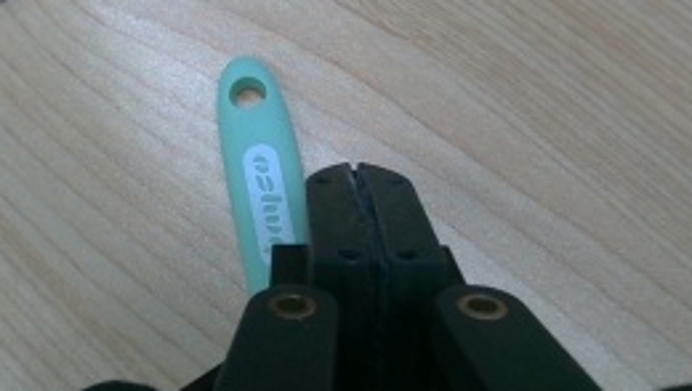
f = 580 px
Work out how far the teal handle at [259, 168] is from the camera's viewpoint. I need it in cm. Tell me briefly. -> 11.6 centimeters.
Which of the two, the point at [81, 206] or the point at [328, 208], is further from the camera? Answer in a sentence. -> My answer is the point at [81, 206].
Is the point at [54, 129] nearer than 28 centimeters to the camera or not? -> Yes
Work out how far the point at [405, 35] is from the camera's viewpoint. I need it in cm. Tell me briefly. -> Depth: 13.0 centimeters.
How far is the point at [248, 155] from where the picture was taken? I need it in cm. Tell me briefly. -> Approximately 11.7 centimeters.
Let me know the depth of the point at [131, 203]. I need it in cm. Answer in a sentence. -> Its depth is about 11.8 centimeters.
